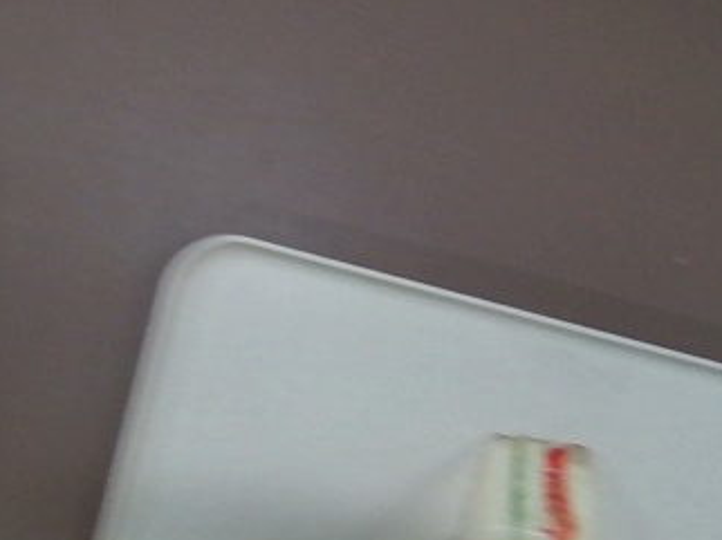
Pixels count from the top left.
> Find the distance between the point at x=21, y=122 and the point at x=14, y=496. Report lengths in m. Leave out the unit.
0.183
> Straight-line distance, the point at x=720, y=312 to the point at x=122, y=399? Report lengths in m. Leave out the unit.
0.298
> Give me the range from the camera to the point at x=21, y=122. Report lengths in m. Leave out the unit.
0.425
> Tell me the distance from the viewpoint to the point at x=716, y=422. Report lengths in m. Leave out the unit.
0.431
